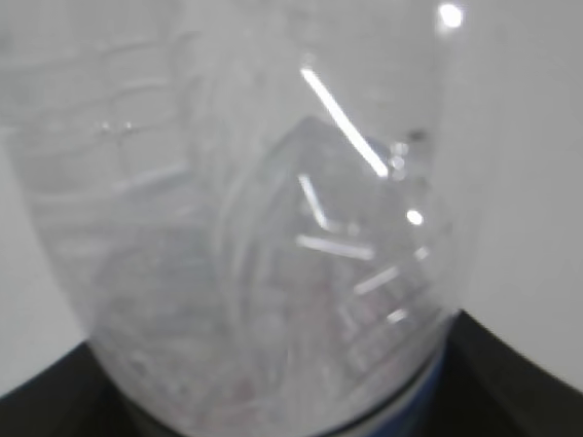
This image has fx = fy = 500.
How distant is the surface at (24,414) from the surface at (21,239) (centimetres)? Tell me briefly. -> ~30.7 centimetres
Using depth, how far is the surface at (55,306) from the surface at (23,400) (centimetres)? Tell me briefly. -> ~32.8 centimetres
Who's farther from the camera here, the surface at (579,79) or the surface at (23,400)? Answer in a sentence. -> The surface at (579,79), it's more distant.
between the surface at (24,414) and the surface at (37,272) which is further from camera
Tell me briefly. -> Farther: the surface at (37,272)
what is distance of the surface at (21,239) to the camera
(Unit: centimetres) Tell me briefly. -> 33.9 centimetres from the camera.
